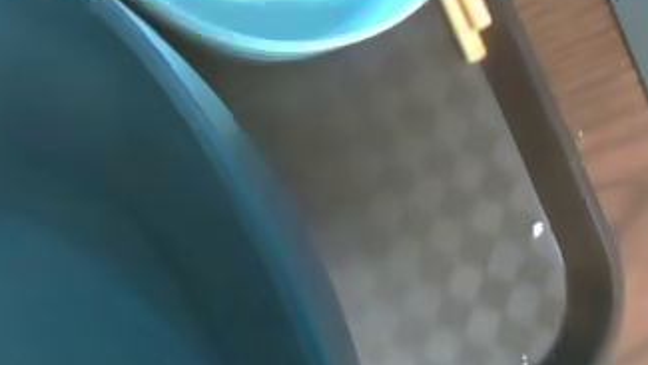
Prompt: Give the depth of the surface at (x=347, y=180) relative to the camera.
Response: Somewhere near 22.8 cm.

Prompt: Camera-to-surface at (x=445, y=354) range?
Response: I'd say 22.4 cm.

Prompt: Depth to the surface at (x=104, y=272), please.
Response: 12.4 cm, roughly.

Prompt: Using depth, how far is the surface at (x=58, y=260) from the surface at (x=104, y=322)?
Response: Somewhere around 1.5 cm.

